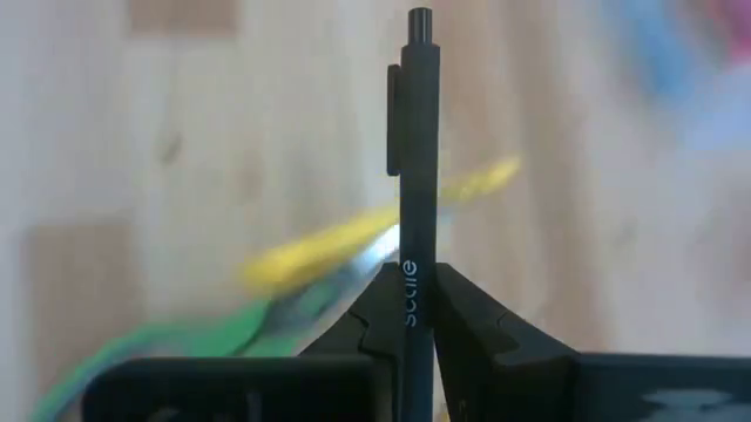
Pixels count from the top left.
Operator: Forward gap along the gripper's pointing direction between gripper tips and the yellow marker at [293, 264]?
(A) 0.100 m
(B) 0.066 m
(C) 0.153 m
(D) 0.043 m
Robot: (D) 0.043 m
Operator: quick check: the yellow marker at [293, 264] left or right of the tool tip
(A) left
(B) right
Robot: (A) left
